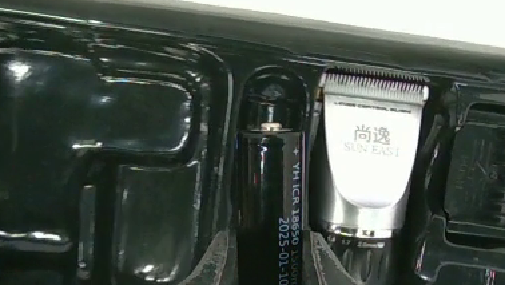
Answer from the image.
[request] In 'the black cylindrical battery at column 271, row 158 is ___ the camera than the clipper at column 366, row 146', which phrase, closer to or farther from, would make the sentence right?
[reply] closer to
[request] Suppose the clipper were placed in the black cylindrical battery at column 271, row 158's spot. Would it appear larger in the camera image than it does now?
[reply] yes
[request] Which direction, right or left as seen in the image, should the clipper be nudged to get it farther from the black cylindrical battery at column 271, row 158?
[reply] right
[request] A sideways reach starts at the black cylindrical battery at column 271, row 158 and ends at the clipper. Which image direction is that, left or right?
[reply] right
